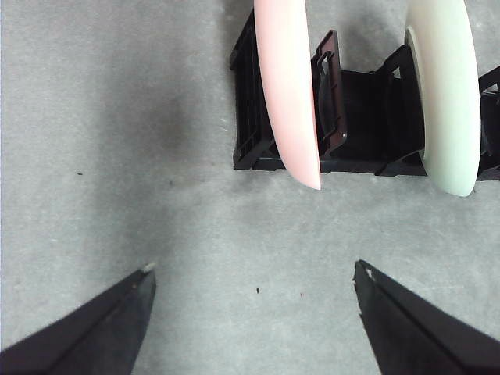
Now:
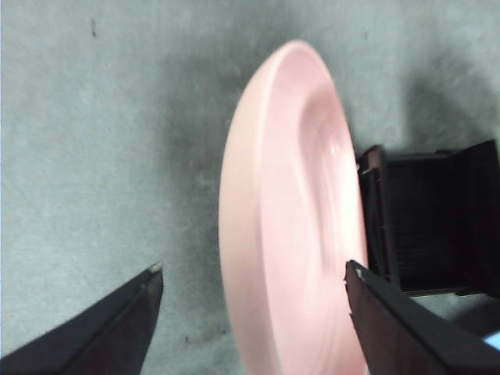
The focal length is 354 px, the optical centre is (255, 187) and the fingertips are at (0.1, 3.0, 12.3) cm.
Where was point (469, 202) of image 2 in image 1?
[386, 104]
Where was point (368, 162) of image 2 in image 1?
[323, 53]
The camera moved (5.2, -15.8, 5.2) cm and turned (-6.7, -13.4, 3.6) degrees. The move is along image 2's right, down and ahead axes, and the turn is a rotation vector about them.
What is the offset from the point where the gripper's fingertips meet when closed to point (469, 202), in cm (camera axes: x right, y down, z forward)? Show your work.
Match in image 1: (386, 104)
Lens distortion: small
Without the rotation = (386, 104) rotated by (6.7, 13.4, -3.6) degrees = (491, 32)
Disparity in y = 32 − 202 = -170 px
Pixels from centre = 32 − 187 = -155 px
Depth = (focal length × move down − pixels from centre × move ahead) ÷ disparity = (354 × (-15.8) − (-155) × 5.2) ÷ (-170) = (-5593.2 − (-806)) ÷ (-170) = -4787.2 ÷ (-170) = 28.2 cm
Right of the camera ≈ 16.9 cm
Down from the camera ≈ 1.2 cm
Offset = (right, down, depth) − fingertips = (16.9, 1.2, 28.2) − (0.1, 3.0, 12.3) = (16.8, -1.8, 15.9) cm
If I closed now, would that point be between the fingertips? no
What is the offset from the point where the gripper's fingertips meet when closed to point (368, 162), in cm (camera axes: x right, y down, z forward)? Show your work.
Match in image 1: (323, 53)
Lens distortion: small
Without the rotation = (323, 53) rotated by (6.7, 13.4, -3.6) degrees = (410, -17)
Disparity in y = -17 − 162 = -179 px
Pixels from centre = -17 − 187 = -204 px
Depth = (focal length × move down − pixels from centre × move ahead) ÷ disparity = (354 × (-15.8) − (-204) × 5.2) ÷ (-179) = (-5593.2 − (-1060.8)) ÷ (-179) = -4532.4 ÷ (-179) = 25.3 cm
Right of the camera = (x − centre x) × depth ÷ focal length = (368 − 255) × 25.3 ÷ 354 = 8.1 cm
Down from the camera = (y − centre y) × depth ÷ focal length = (162 − 187) × 25.3 ÷ 354 = -1.8 cm
Offset = (right, down, depth) − fingertips = (8.1, -1.8, 25.3) − (0.1, 3.0, 12.3) = (8.0, -4.8, 13.0) cm
If I closed now, would that point be between the fingertips? no
